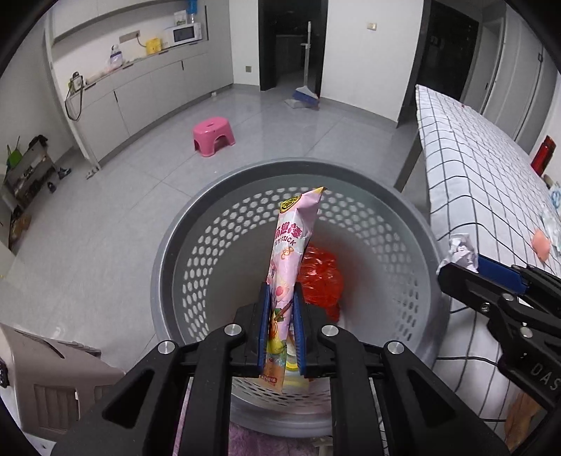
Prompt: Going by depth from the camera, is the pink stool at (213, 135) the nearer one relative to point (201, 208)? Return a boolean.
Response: false

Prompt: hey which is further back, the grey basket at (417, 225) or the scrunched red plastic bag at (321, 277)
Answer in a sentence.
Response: The scrunched red plastic bag is farther.

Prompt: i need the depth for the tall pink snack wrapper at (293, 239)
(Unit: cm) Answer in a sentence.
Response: The camera is 12.2 cm from the tall pink snack wrapper at (293, 239).

